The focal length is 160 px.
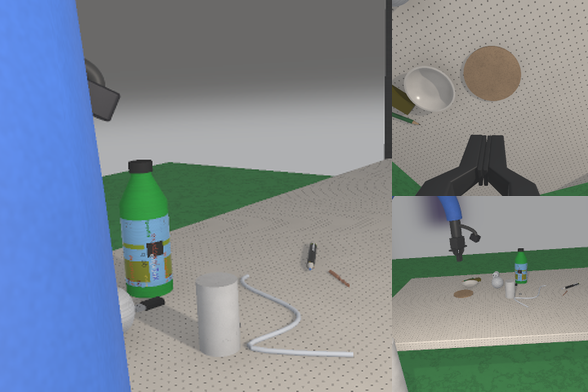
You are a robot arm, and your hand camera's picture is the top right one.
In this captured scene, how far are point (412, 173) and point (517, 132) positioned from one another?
0.270 metres

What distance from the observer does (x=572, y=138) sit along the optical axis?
30.9 centimetres

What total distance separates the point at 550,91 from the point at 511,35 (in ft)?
0.367

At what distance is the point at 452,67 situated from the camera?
260mm

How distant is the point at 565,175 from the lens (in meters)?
0.361

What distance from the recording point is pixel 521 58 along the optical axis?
0.243 metres

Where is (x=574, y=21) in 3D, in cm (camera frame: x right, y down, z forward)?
(11.6, -10.4, 21.3)

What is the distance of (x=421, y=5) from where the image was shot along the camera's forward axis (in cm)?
22.3

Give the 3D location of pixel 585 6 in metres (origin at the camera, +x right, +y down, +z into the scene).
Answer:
(0.125, -0.120, 0.204)

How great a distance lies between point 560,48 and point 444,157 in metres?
0.313

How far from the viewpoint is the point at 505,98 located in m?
0.273

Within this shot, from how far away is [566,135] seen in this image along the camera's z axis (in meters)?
0.305

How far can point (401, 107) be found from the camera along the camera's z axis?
286 mm

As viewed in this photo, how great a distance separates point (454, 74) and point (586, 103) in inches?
9.04

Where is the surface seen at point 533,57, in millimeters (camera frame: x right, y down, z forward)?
(66, -61, 241)

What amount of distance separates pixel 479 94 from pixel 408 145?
19.8 cm

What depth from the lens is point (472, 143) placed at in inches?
4.25
